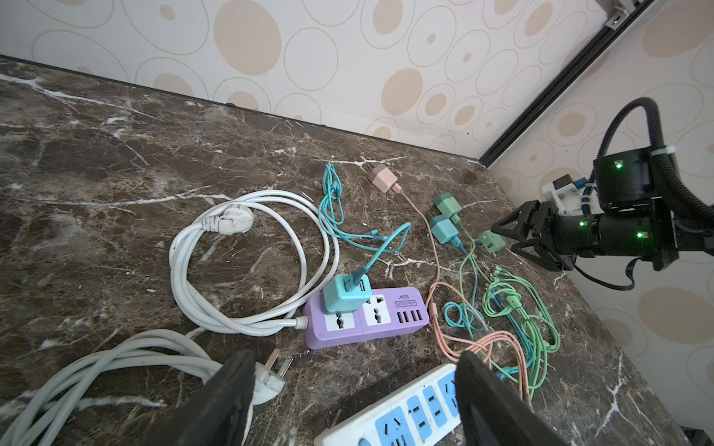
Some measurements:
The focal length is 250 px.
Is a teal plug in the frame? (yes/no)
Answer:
yes
